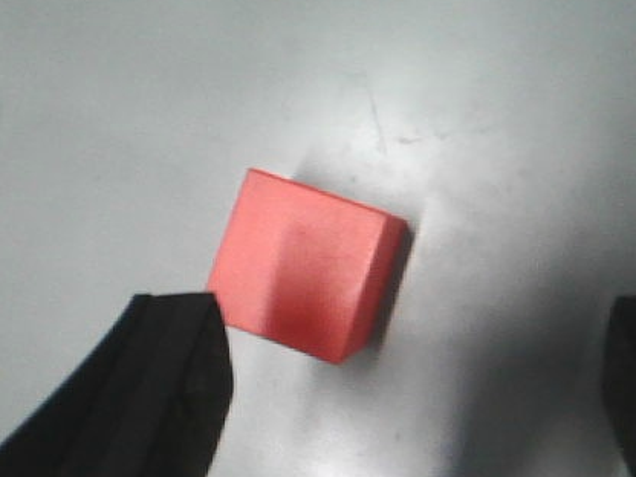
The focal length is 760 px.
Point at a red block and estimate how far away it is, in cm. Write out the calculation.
Position in the image: (303, 263)
Edge pixels: (277, 341), (328, 194)
Size in pixels = √((328 - 277)² + (341 - 194)²) = 156 px
Actual size ≈ 3.3 cm
Depth = focal length × actual size / size in pixels = 760 × 3.3 / 156 = 16.1 cm
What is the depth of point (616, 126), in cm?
19.2
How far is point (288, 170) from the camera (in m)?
0.204
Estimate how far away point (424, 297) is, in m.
0.195
